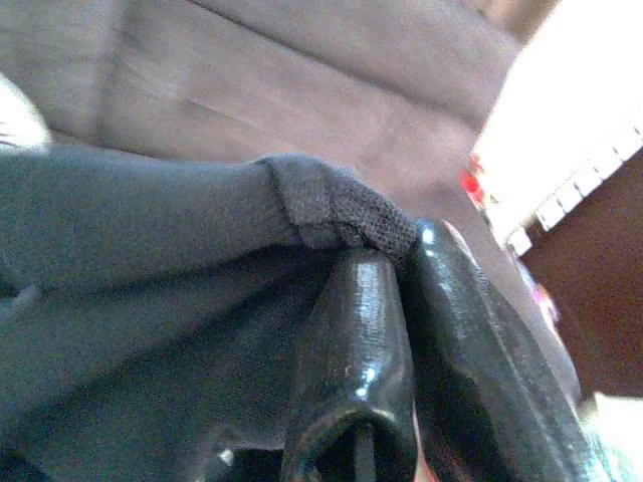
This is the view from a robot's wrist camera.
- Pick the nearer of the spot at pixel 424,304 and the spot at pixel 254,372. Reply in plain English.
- That's the spot at pixel 424,304.
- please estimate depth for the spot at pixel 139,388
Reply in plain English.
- The depth is 9.6 centimeters.
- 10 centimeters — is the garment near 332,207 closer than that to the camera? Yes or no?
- Yes.
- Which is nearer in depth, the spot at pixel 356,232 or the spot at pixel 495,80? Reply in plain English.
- The spot at pixel 356,232 is closer.
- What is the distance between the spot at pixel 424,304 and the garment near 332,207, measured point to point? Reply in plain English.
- Close to 2.4 centimeters.
